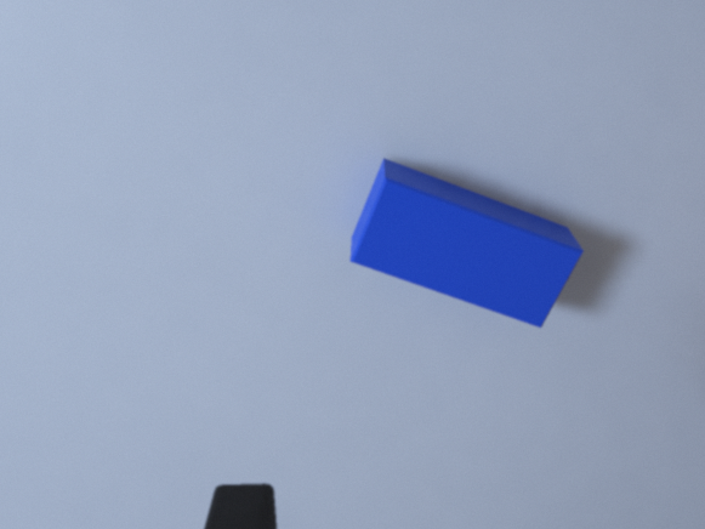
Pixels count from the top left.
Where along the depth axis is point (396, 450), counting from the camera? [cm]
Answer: 27.5cm
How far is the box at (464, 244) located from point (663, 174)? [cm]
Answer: 7.1cm
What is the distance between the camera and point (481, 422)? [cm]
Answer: 26.8cm
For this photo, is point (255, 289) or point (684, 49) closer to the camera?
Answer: point (684, 49)
